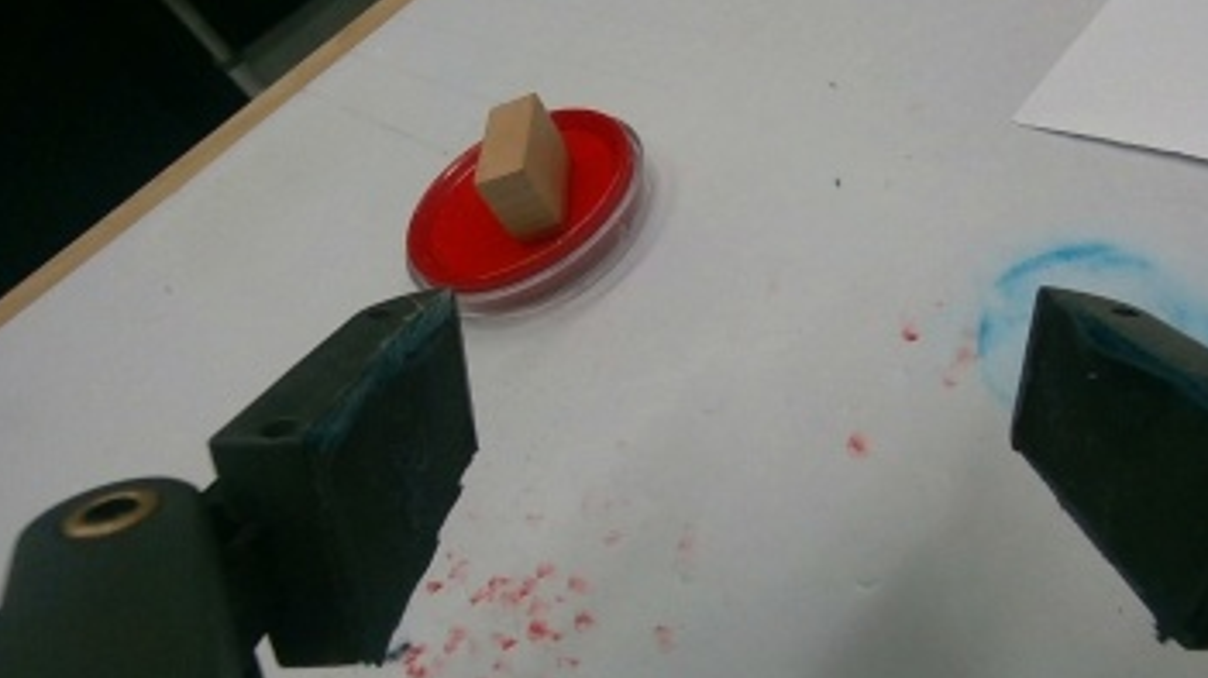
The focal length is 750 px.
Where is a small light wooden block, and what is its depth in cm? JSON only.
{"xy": [521, 177], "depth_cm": 19.3}
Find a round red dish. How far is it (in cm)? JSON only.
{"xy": [504, 273], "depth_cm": 20.4}
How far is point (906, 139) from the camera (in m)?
0.204
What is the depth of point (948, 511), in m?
0.140
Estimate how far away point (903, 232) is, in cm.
18.4
